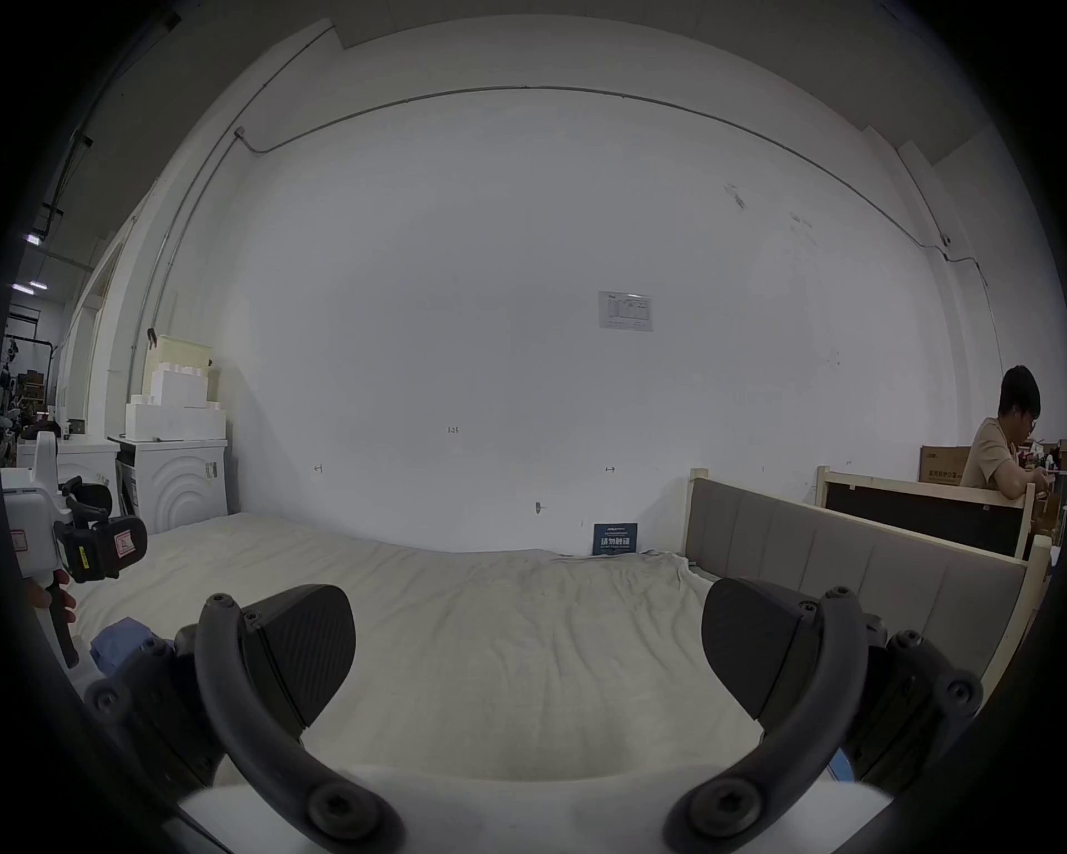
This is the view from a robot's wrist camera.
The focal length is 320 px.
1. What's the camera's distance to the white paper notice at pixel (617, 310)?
120.8 centimeters
